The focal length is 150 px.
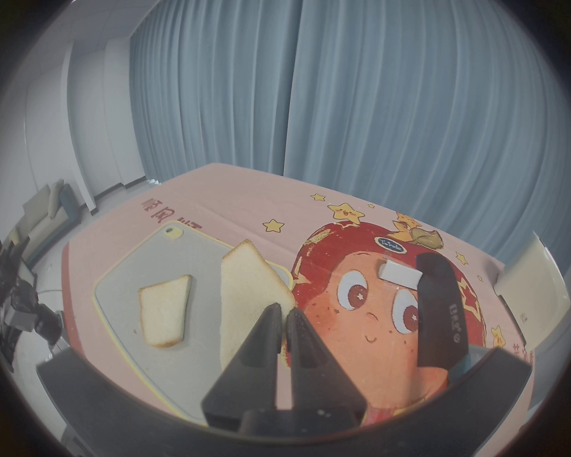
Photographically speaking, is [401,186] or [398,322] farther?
[401,186]

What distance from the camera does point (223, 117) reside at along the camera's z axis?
3.224ft

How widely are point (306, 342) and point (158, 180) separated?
3044 millimetres

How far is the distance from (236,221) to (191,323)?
181 millimetres

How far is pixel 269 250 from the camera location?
226 millimetres

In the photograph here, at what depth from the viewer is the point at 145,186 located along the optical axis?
84.07 inches

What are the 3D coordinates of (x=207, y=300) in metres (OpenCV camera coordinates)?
(-0.088, 0.081, 0.154)

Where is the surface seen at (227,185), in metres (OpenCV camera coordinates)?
(-0.155, -0.116, 0.391)

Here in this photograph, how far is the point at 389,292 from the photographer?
0.178 meters

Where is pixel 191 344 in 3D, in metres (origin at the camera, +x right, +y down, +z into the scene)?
(-0.092, 0.113, 0.115)

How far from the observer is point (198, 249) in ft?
0.694

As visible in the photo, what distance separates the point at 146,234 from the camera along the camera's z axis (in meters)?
0.228

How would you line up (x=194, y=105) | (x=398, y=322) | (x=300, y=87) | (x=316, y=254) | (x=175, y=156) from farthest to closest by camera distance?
1. (x=175, y=156)
2. (x=194, y=105)
3. (x=300, y=87)
4. (x=316, y=254)
5. (x=398, y=322)

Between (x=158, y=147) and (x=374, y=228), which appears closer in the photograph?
(x=374, y=228)

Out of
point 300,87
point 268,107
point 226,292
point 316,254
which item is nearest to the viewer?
point 226,292

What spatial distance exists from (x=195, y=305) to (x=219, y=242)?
10.1cm

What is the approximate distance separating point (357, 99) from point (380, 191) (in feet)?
1.669

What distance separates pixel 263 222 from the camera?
277 millimetres

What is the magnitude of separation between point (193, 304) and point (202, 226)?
0.147 metres

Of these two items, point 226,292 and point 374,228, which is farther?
point 374,228

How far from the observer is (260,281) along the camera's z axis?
0.101 metres

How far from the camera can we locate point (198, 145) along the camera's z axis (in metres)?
1.237

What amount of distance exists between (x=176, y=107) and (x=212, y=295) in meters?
1.870
